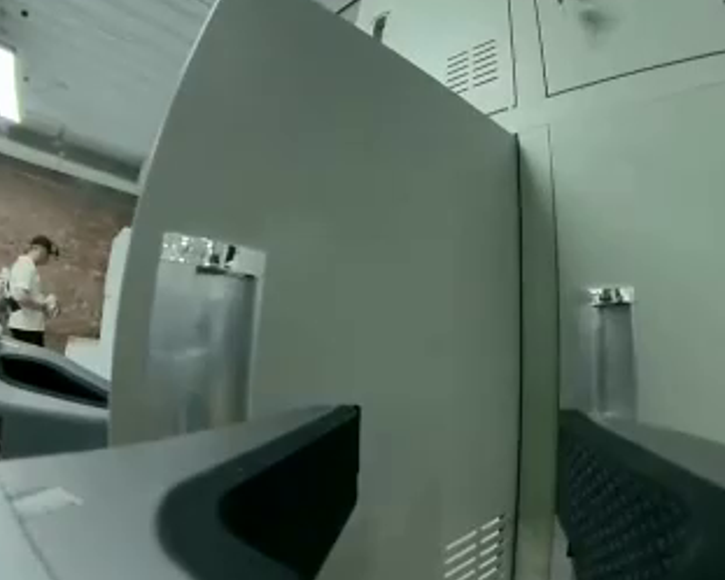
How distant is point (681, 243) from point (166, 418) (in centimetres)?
29.3

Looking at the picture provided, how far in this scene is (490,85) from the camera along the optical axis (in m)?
0.30

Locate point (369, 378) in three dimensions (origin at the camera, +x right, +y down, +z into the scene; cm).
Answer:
(0.3, 4.6, 18.3)

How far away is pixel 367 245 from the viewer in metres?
0.19

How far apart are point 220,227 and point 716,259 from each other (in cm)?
27.9

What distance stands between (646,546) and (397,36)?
561mm

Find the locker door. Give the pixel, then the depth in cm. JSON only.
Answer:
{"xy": [329, 345], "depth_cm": 17.2}

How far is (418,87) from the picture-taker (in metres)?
0.21

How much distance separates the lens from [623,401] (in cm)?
19.0

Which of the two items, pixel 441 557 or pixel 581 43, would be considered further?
pixel 581 43

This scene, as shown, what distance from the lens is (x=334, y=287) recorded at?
17.5 centimetres

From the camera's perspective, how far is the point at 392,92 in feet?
0.65

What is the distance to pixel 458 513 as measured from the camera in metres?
0.21

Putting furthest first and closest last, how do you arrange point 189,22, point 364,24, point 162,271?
point 189,22
point 364,24
point 162,271

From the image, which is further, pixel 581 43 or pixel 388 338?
pixel 581 43

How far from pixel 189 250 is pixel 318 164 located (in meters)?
0.07

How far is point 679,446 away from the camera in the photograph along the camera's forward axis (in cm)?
5.6

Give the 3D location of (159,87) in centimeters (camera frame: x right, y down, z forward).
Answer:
(-177.2, -159.3, 258.1)
